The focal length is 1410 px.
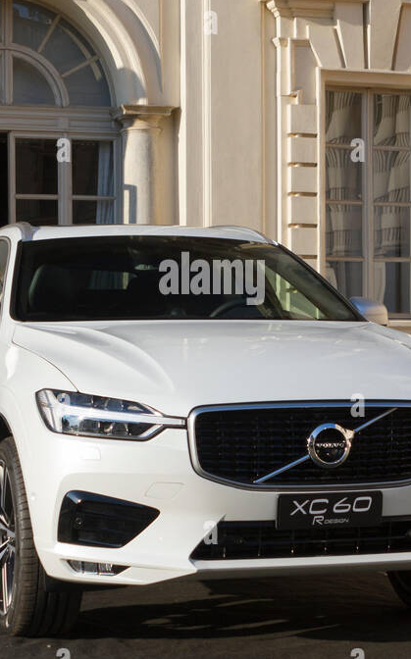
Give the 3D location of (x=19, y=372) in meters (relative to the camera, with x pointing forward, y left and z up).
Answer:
(5.09, 0.67, -0.15)

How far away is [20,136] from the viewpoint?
47.4 ft

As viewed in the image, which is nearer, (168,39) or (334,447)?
(334,447)

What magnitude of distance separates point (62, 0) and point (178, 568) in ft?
35.0

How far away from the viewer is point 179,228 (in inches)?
258

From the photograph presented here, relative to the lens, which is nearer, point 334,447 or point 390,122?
point 334,447

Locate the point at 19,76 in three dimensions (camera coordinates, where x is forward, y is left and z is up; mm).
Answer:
(14492, 1917, 2598)

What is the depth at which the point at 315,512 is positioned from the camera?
4.61 meters

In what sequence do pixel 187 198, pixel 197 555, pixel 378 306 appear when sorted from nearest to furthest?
1. pixel 197 555
2. pixel 378 306
3. pixel 187 198

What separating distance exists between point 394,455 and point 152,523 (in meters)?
0.86

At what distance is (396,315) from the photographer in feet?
49.6

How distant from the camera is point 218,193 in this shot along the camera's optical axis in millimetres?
14260

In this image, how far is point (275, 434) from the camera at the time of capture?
4.63m

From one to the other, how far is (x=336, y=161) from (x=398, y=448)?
34.2ft

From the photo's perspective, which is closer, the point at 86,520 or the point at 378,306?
the point at 86,520

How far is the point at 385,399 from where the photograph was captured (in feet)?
15.6

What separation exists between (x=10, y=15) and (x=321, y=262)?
4.07m

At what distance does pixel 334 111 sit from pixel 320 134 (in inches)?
20.3

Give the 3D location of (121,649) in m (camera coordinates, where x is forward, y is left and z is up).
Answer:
(4.90, 0.29, -1.11)

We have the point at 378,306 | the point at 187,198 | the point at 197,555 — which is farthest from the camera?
the point at 187,198

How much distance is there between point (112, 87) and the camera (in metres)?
14.6

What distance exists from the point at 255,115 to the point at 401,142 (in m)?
1.82

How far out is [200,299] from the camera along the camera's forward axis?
6070mm
